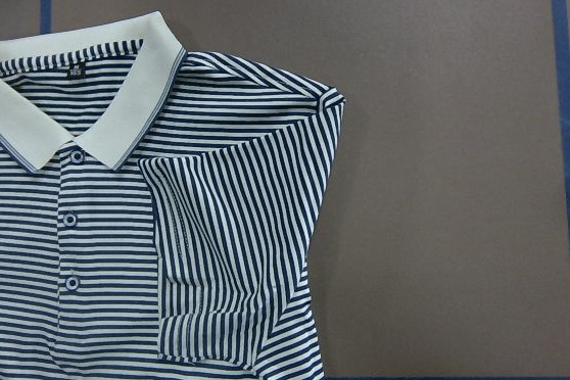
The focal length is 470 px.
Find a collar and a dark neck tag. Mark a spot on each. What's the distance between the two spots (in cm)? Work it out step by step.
Collar: at (25, 130), depth: about 37.8 cm
Dark neck tag: at (77, 70), depth: about 37.6 cm
Gap in the image plane: about 6.4 cm
Depth gap = 37.8 - 37.6 = 0.2 cm
Total distance = sqrt(gap in the image plane^2 + depth gap^2) = sqrt(6.4^2 + 0.2^2) = 6.4 cm
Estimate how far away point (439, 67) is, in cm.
35.0
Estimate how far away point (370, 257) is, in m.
0.347
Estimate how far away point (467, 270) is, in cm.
33.7
